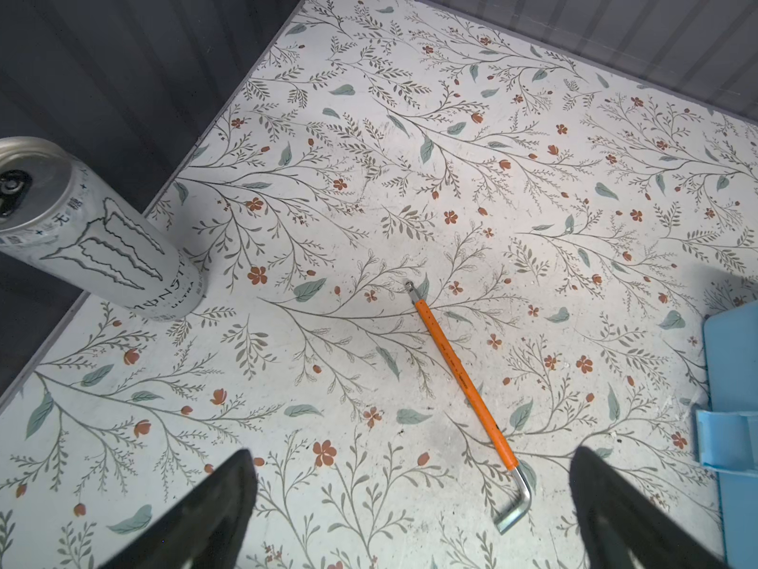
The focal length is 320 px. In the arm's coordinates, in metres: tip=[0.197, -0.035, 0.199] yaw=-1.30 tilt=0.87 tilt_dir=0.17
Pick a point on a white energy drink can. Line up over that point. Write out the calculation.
White energy drink can: pixel (37, 206)
Going straight down, the gripper lands at: (382, 444)
Gap right in the picture ≈ -0.178 m
Gap up in the picture ≈ 0.106 m
Picture right, in the arm's axes = (cos(yaw), sin(yaw)) = (cos(-1.30), sin(-1.30)) = (0.267, -0.964)
Picture up, in the arm's axes = (-sin(yaw), cos(yaw)) = (0.964, 0.267)
Move = gap right × picture right + gap up × picture up = -0.178 × (0.267, -0.964) + 0.106 × (0.964, 0.267) = (0.055, 0.200) m
New position = tip + move = (0.197, -0.035) + (0.055, 0.200) = (0.252, 0.165) m
Length of the move = √(0.055² + 0.200²) = 0.207 m
Already lined up (within 0.02 m)? 0.207 ≥ 0.02, so no
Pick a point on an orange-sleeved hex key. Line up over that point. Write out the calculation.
Orange-sleeved hex key: pixel (517, 512)
Going straight down, the gripper lands at: (382, 444)
Gap right in the picture ≈ 0.111 m
Gap up in the picture ≈ -0.048 m
Picture right, in the arm's axes = (cos(yaw), sin(yaw)) = (cos(-1.30), sin(-1.30)) = (0.267, -0.964)
Picture up, in the arm's axes = (-sin(yaw), cos(yaw)) = (0.964, 0.267)
Move = gap right × picture right + gap up × picture up = 0.111 × (0.267, -0.964) + (-0.048) × (0.964, 0.267) = (-0.017, -0.120) m
New position = tip + move = (0.197, -0.035) + (-0.017, -0.120) = (0.180, -0.155) m
Length of the move = √((-0.017)² + (-0.120)²) = 0.121 m
Already lined up (within 0.02 m)? 0.121 ≥ 0.02, so no
